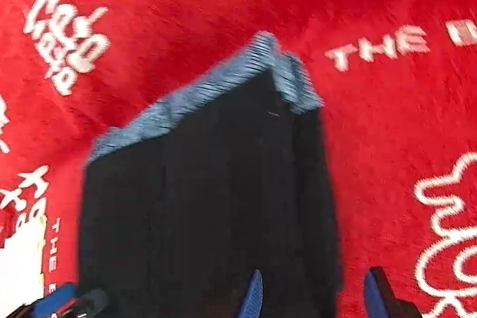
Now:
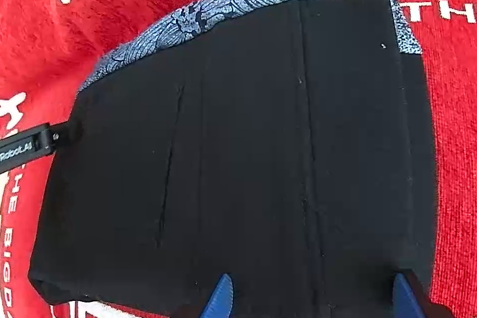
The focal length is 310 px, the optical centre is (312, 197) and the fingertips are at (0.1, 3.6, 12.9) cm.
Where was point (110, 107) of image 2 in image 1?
[117, 180]
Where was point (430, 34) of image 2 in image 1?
[353, 79]
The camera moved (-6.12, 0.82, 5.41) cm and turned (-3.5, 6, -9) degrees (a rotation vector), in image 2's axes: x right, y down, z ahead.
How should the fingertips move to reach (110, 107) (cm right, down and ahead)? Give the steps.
In image 1: (117, 180)
Lens distortion: large, but it mostly cancels out here
Corrected for the turn = (117, 180) rotated by (3.5, -6, 9) degrees = (74, 123)
Parallax in x = 74 − 110 = -36 px
Pixels from centre = 74 − 312 = -238 px
Depth = (focal length × move right − pixels from centre × move ahead) / parallax = (310 × (-6.12) − (-238) × 5.41) / (-36) = (-1897.2 − (-1287.58)) / (-36) = -609.62 / (-36) = 16.9 cm
Right of the camera ≈ -13.5 cm
Down from the camera ≈ -6.0 cm
From the fingertips = (right, down, depth) − fingertips = (-13.5, -6.0, 16.9) − (0.1, 3.6, 12.9) = (-13.6, -9.6, 4.0) cm
Is that point where the fingertips would close? no
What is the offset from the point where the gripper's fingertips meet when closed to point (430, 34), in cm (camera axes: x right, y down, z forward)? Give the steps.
In image 1: (353, 79)
Lens distortion: too large to triangulate
Depth ≈ 19.4 cm
Right of the camera ≈ 8.7 cm
Down from the camera ≈ -12.0 cm
From the fingertips = (right, down, depth) − fingertips = (8.7, -12.0, 19.4) − (0.1, 3.6, 12.9) = (8.6, -15.6, 6.5) cm
Is that point where the fingertips would close? no
